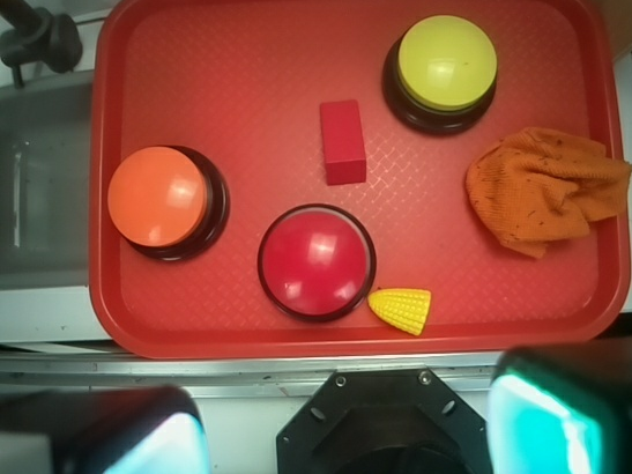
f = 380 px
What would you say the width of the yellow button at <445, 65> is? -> 7.2 centimetres
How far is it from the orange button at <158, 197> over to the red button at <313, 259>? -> 11.5 centimetres
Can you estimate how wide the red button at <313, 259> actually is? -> 8.1 centimetres
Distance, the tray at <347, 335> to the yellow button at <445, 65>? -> 20.6 centimetres
